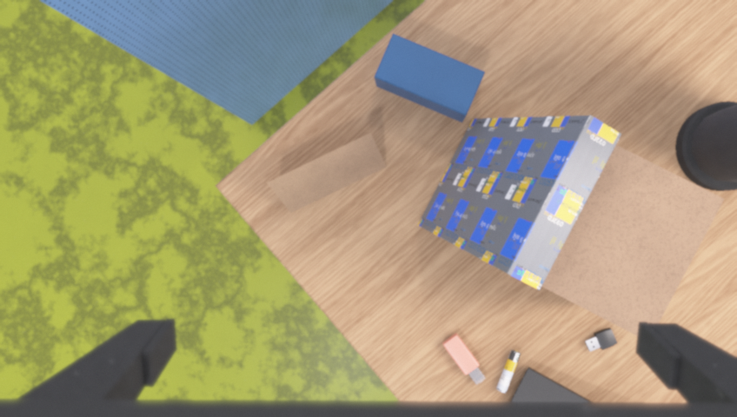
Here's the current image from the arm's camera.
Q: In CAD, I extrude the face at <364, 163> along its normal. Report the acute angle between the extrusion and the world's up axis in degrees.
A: 60
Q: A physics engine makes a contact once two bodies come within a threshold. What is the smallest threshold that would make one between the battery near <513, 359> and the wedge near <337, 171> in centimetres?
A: 23.1
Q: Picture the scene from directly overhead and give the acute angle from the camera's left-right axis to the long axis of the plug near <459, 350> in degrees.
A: 54
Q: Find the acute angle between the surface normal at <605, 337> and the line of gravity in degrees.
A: 1
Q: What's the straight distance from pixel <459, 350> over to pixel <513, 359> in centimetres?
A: 5.6
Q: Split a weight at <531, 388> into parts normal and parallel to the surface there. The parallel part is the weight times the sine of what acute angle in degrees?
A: 12
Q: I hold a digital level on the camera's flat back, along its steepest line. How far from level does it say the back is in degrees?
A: 4
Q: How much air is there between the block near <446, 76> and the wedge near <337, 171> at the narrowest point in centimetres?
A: 5.3
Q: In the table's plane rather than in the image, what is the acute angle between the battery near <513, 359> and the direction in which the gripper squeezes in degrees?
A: 69
